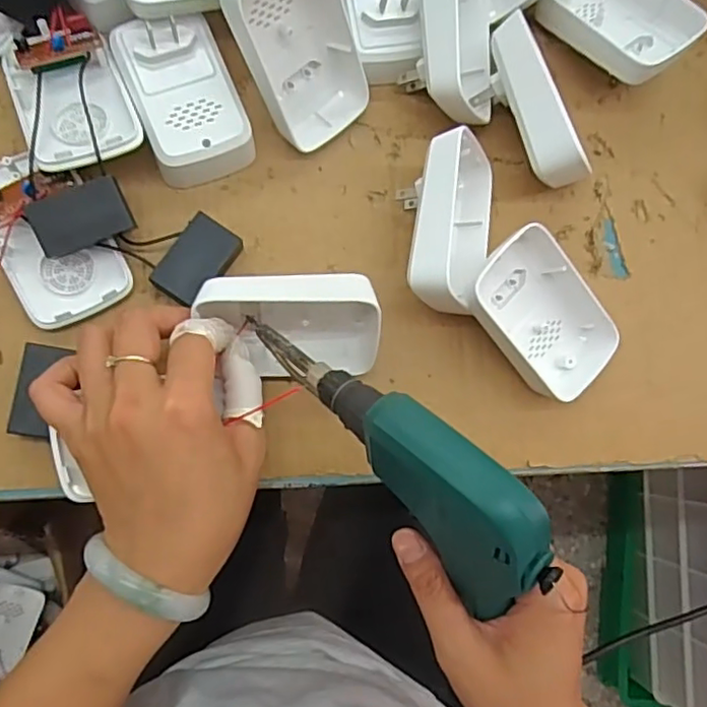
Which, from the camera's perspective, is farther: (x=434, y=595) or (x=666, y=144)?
(x=666, y=144)

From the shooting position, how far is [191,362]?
0.918 feet

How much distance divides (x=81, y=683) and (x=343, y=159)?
31.1 centimetres

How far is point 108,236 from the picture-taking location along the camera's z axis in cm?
34.8

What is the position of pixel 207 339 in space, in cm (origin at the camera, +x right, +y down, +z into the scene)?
(-6.8, -0.6, 29.1)

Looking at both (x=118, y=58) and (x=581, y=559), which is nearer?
(x=118, y=58)

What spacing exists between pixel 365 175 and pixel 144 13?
0.486 ft

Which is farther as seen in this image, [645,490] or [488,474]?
[645,490]

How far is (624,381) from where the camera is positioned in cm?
38.6

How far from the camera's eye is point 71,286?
34.5 cm

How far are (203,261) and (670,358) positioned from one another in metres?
0.29

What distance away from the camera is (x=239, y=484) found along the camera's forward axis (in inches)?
11.28

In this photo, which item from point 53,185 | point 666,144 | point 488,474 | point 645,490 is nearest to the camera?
point 488,474

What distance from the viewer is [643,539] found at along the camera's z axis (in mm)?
1064

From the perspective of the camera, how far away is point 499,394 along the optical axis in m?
0.37

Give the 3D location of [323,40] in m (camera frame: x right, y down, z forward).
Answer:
(-0.017, -0.179, 0.364)

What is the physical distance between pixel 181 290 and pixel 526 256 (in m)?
0.20

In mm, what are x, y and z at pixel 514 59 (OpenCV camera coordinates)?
(90, -163, 354)

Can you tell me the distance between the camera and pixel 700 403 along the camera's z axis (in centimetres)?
39.5

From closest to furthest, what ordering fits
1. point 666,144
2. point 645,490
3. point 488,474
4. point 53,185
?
point 488,474, point 53,185, point 666,144, point 645,490

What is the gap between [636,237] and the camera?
0.40 metres

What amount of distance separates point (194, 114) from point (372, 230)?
0.12 m
